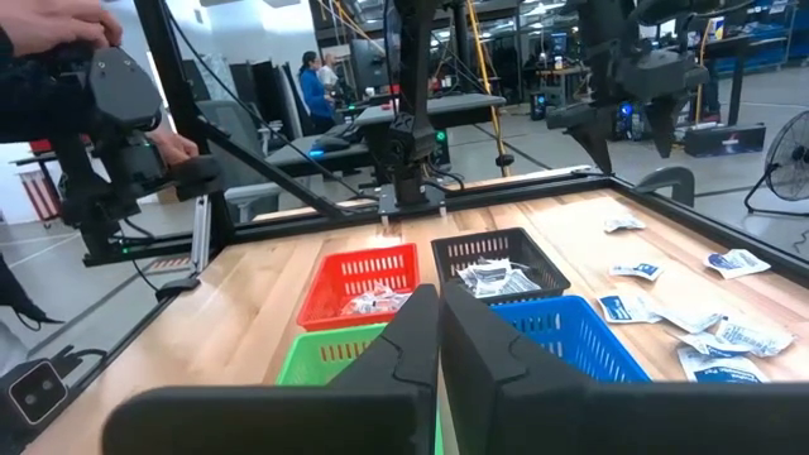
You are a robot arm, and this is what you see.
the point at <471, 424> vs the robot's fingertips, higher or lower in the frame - Lower
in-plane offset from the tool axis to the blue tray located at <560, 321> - Right by 11.8 cm, down by 13.1 cm
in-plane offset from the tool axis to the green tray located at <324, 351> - Left by 7.5 cm, down by 15.9 cm
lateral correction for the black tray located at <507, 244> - Right
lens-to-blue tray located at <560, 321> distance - 33.1 cm
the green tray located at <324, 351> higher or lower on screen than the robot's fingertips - Lower
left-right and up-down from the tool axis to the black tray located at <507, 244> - Right by 11.4 cm, down by 13.2 cm
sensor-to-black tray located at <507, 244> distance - 48.5 cm
